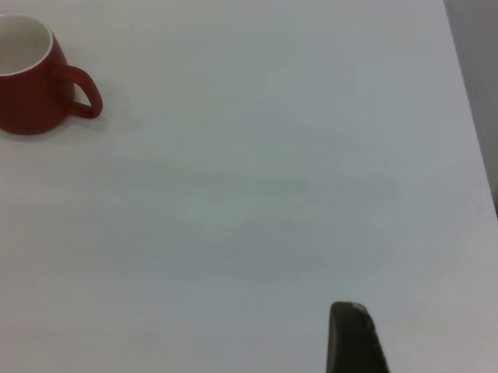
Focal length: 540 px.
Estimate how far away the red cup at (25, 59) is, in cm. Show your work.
Actual size ~ 11.0 cm
Endpoints: (13, 15), (46, 130)
Size in the image = sqrt((46 - 13)**2 + (130 - 15)**2) = 120 px
Distance from the camera = focal length * actual size / size in the image = 540 * 11.0 / 120 = 49.5 cm
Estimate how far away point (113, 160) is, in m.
0.54
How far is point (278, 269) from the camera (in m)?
0.49
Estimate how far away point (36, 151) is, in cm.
53.9
